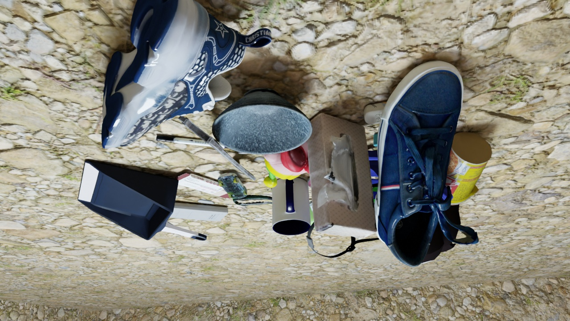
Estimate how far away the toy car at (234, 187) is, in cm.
83.8
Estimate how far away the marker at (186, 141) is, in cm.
68.7
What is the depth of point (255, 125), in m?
0.542
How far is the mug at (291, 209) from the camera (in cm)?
83.8
